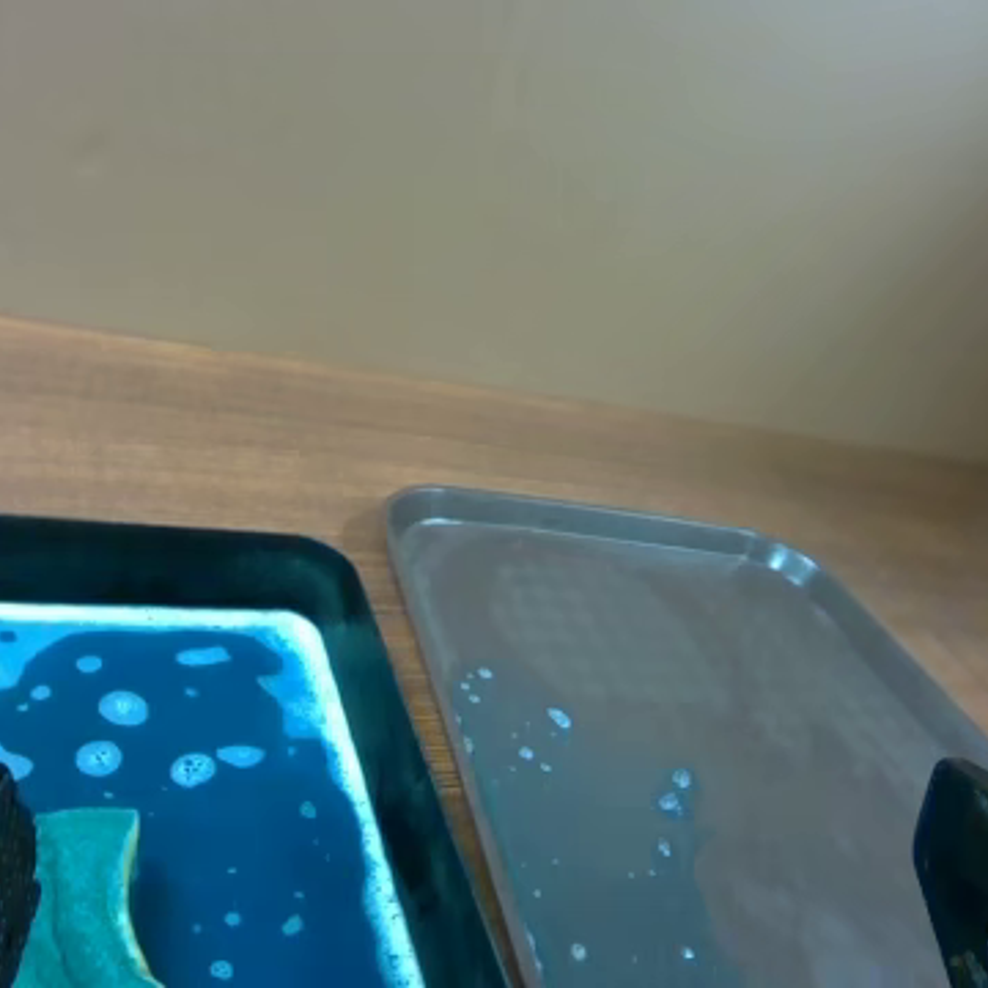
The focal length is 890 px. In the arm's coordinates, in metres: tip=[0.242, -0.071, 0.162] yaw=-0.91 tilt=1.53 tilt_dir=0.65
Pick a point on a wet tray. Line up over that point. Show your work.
Wet tray: pixel (703, 728)
Where the gripper would land: below the picture
Offset right in the picture ≈ 0.164 m
Offset up in the picture ≈ 0.241 m
Picture right, in the arm's axes = (cos(yaw), sin(yaw)) = (cos(-0.91), sin(-0.91)) = (0.614, -0.790)
Picture up, in the arm's axes = (-sin(yaw), cos(yaw)) = (0.790, 0.614)
Move = offset right × picture right + offset up × picture up = 0.164 × (0.614, -0.790) + 0.241 × (0.790, 0.614) = (0.291, 0.018) m
Target = tip + move = (0.242, -0.071) + (0.291, 0.018) = (0.533, -0.053) m
Distance to move = √(0.291² + 0.018²) = 0.292 m
Lined up before the move (within 0.02 m)? 0.292 ≥ 0.02, so no
